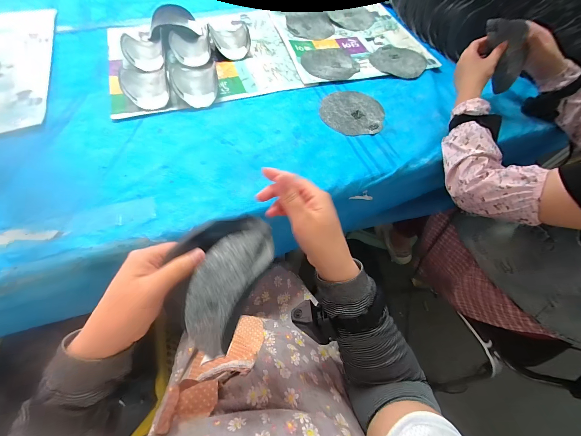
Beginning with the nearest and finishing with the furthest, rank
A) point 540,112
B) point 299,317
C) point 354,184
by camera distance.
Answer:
point 299,317 → point 354,184 → point 540,112

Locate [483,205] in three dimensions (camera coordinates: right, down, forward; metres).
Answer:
(0.343, -0.022, 0.449)

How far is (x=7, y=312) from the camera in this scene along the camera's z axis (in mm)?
391

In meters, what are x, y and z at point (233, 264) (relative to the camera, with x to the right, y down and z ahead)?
(-0.056, 0.045, 0.249)

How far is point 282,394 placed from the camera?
316mm

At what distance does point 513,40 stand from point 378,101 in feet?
0.878

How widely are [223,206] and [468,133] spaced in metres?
0.473

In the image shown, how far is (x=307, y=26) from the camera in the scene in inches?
29.58

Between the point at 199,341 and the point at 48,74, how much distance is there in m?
0.760

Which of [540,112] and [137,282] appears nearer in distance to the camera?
[137,282]

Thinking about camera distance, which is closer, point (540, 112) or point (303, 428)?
point (303, 428)

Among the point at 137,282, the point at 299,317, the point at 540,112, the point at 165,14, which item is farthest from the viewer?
the point at 165,14

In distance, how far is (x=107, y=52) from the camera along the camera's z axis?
25.52 inches

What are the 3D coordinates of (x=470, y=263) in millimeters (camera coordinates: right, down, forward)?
(428, 109, 600)

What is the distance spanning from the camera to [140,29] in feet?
2.374

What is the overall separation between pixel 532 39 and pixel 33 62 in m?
1.099

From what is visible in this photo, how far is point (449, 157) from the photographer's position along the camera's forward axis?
49.5 centimetres

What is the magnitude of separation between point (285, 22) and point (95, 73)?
0.533 meters

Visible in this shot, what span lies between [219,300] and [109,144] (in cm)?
44.5

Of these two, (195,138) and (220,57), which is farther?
(220,57)

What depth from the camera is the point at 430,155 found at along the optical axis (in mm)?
517

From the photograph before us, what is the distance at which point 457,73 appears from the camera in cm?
53.3

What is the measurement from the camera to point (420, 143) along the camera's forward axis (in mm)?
530
